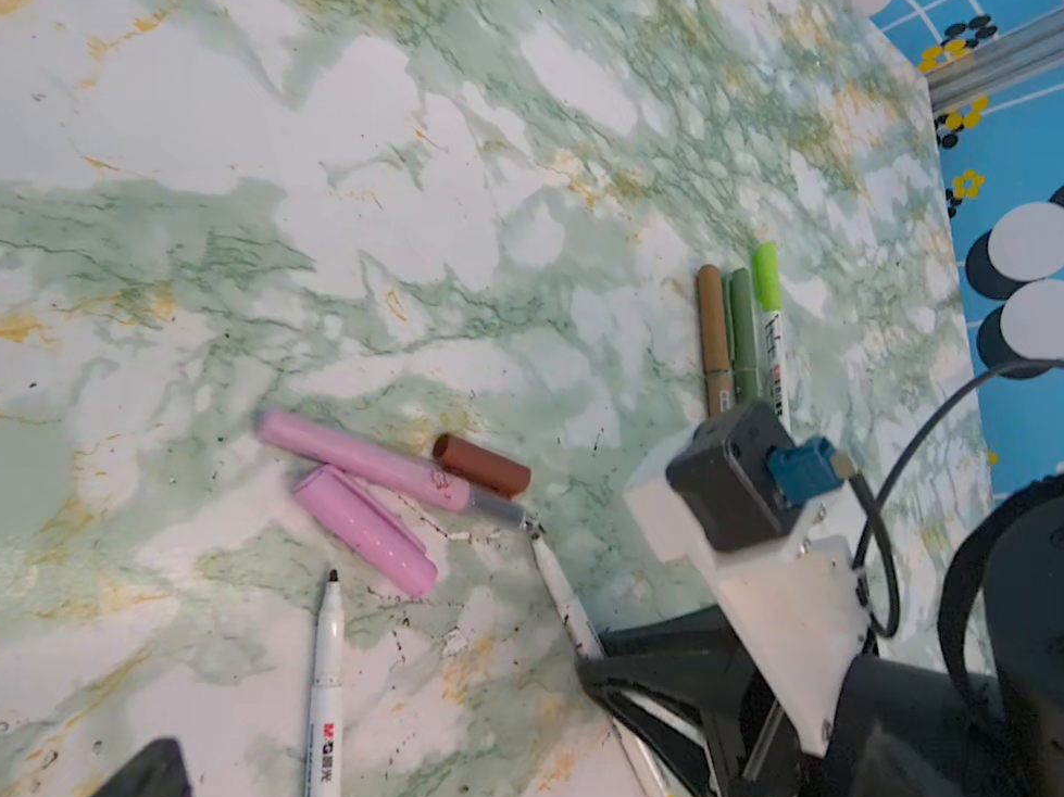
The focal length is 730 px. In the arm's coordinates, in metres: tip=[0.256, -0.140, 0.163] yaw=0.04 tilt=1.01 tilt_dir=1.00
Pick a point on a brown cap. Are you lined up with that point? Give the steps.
Brown cap: at (463, 455)
Going straight down, the gripper lands at: (142, 684)
Error right in the picture ≈ 0.102 m
Error up in the picture ≈ 0.069 m
Picture right, in the arm's axes = (cos(yaw), sin(yaw)) = (cos(0.04), sin(0.04)) = (0.999, 0.040)
Picture up, in the arm's axes = (-sin(yaw), cos(yaw)) = (-0.040, 0.999)
Move = error right × picture right + error up × picture up = 0.102 × (0.999, 0.040) + 0.069 × (-0.040, 0.999) = (0.099, 0.073) m
Goal = tip + move = (0.256, -0.140) + (0.099, 0.073) = (0.355, -0.067) m
Distance to move = √(0.099² + 0.073²) = 0.123 m
Lined up (within 0.02 m)? 0.123 ≥ 0.02, so no
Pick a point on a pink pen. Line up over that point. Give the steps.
Pink pen: at (317, 442)
Going straight down, the gripper lands at: (142, 684)
Error right in the picture ≈ 0.042 m
Error up in the picture ≈ 0.066 m
Picture right, in the arm's axes = (cos(yaw), sin(yaw)) = (cos(0.04), sin(0.04)) = (0.999, 0.040)
Picture up, in the arm's axes = (-sin(yaw), cos(yaw)) = (-0.040, 0.999)
Move = error right × picture right + error up × picture up = 0.042 × (0.999, 0.040) + 0.066 × (-0.040, 0.999) = (0.039, 0.068) m
Goal = tip + move = (0.256, -0.140) + (0.039, 0.068) = (0.295, -0.072) m
Distance to move = √(0.039² + 0.068²) = 0.078 m
Lined up before moving (within 0.02 m)? 0.078 ≥ 0.02, so no
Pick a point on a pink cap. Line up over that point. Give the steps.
Pink cap: at (347, 509)
Going straight down, the gripper lands at: (142, 684)
Error right in the picture ≈ 0.053 m
Error up in the picture ≈ 0.047 m
Picture right, in the arm's axes = (cos(yaw), sin(yaw)) = (cos(0.04), sin(0.04)) = (0.999, 0.040)
Picture up, in the arm's axes = (-sin(yaw), cos(yaw)) = (-0.040, 0.999)
Move = error right × picture right + error up × picture up = 0.053 × (0.999, 0.040) + 0.047 × (-0.040, 0.999) = (0.051, 0.049) m
Goal = tip + move = (0.256, -0.140) + (0.051, 0.049) = (0.307, -0.091) m
Distance to move = √(0.051² + 0.049²) = 0.071 m
Lined up before moving (within 0.02 m)? 0.071 ≥ 0.02, so no
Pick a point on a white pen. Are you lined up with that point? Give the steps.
White pen: at (542, 555)
Going straight down, the gripper lands at: (142, 684)
Error right in the picture ≈ 0.149 m
Error up in the picture ≈ 0.036 m
Picture right, in the arm's axes = (cos(yaw), sin(yaw)) = (cos(0.04), sin(0.04)) = (0.999, 0.040)
Picture up, in the arm's axes = (-sin(yaw), cos(yaw)) = (-0.040, 0.999)
Move = error right × picture right + error up × picture up = 0.149 × (0.999, 0.040) + 0.036 × (-0.040, 0.999) = (0.147, 0.042) m
Goal = tip + move = (0.256, -0.140) + (0.147, 0.042) = (0.403, -0.098) m
Distance to move = √(0.147² + 0.042²) = 0.153 m
Lined up (within 0.02 m)? 0.153 ≥ 0.02, so no
